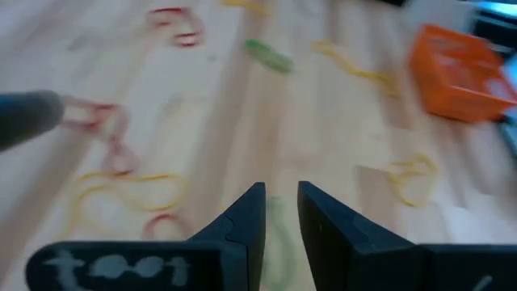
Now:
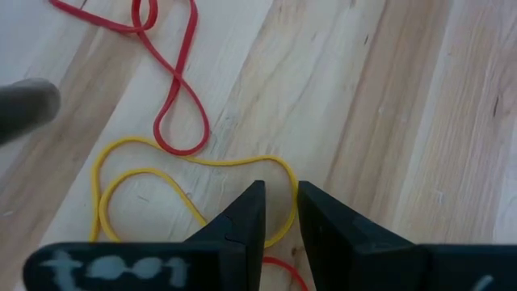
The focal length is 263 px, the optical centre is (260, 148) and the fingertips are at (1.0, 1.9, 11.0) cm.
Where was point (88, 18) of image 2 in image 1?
[64, 125]
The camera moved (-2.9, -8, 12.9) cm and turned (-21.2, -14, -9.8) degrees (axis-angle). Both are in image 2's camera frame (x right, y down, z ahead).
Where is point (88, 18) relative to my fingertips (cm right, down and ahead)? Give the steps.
Same point in image 1: (64, 125)
Lens distortion: small
Corrected for the turn = (64, 125) rotated by (21.2, 14, 9.8) degrees = (148, 1)
Disparity in x = 148 - 88 = 60 px
Pixels from centre = 148 - 260 = -112 px
Depth = (focal length * move right - pixels from centre * move ahead) / disparity = (263 * (-2.9) - (-112) * 12.9) / 60 = (-762.7 - (-1444.8)) / 60 = 682.1 / 60 = 11.4 cm
Right of the camera = (x - centre x) * depth / focal length = (88 - 260) * 11.4 / 263 = -7.5 cm
Down from the camera = (y - centre y) * depth / focal length = (18 - 148) * 11.4 / 263 = -5.6 cm
From the fingertips = (right, down, depth) - fingertips = (-7.5, -5.6, 11.4) - (1.0, 1.9, 11.0) = (-8.5, -7.5, 0.4) cm
Would the fingertips close on that exact spot? no
